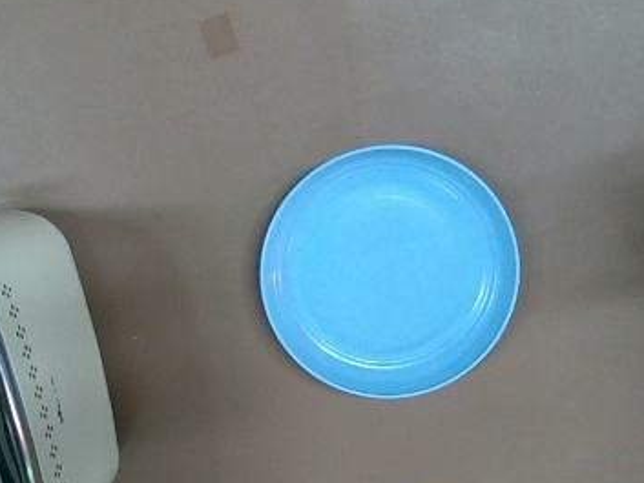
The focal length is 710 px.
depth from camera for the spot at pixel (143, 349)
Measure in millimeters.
570 millimeters
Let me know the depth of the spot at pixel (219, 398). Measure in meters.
0.580 meters
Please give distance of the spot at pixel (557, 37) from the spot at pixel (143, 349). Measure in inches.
16.0 inches
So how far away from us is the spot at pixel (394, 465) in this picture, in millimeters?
595 millimeters
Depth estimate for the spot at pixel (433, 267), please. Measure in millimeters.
563 millimeters
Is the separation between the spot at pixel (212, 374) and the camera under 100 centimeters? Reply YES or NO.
YES
